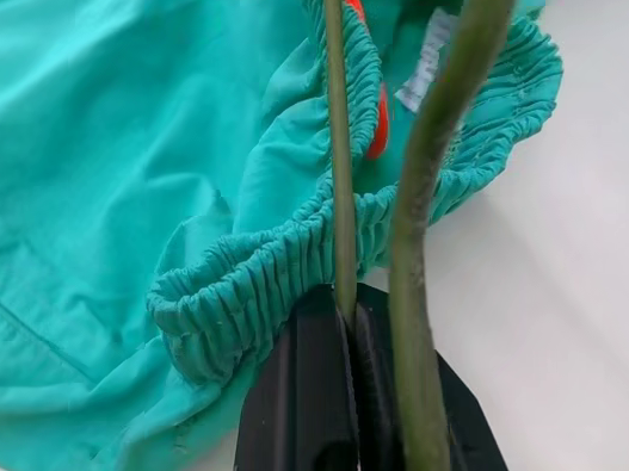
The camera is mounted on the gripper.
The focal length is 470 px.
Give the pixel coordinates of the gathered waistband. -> (x=263, y=266)
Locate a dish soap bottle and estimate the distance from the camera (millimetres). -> No dish soap bottle in this image.
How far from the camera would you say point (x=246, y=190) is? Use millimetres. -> 112 mm.
